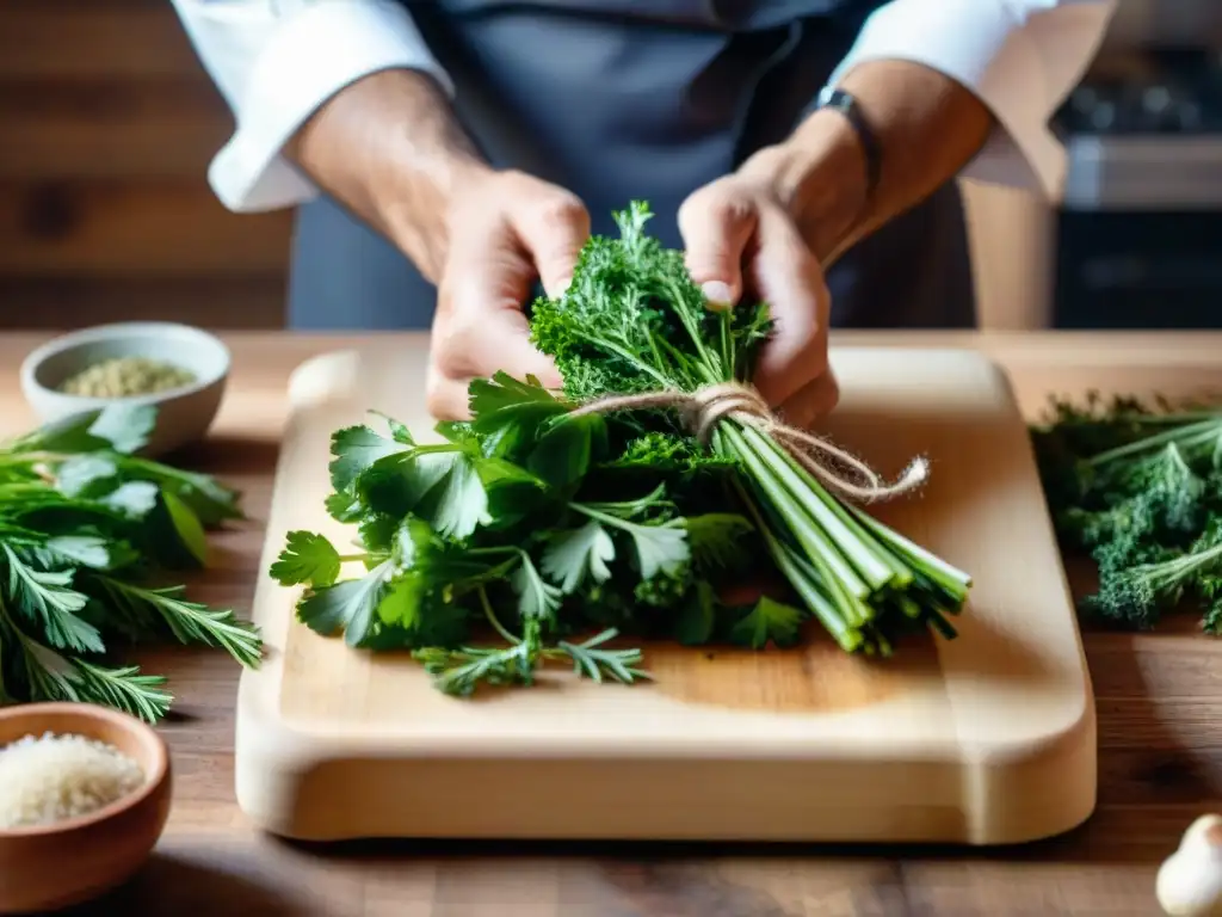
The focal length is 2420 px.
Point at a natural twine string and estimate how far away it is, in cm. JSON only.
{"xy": [767, 424], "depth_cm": 104.1}
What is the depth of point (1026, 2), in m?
1.337
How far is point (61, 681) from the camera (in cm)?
100.5
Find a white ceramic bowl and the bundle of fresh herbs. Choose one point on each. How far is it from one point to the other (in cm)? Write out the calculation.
White ceramic bowl: pixel (134, 342), depth ≈ 127.0 cm
Bundle of fresh herbs: pixel (609, 502), depth ≈ 101.6 cm
Offset in the image plane ≈ 26.2 cm
Depth offset = 127.0 − 101.6 = 25.4 cm
Distance = √(offset in the image plane² + depth offset²) = √(26.2² + 25.4²) = 36.5 cm
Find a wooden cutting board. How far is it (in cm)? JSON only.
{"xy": [718, 702], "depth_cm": 96.8}
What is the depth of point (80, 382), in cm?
122.4
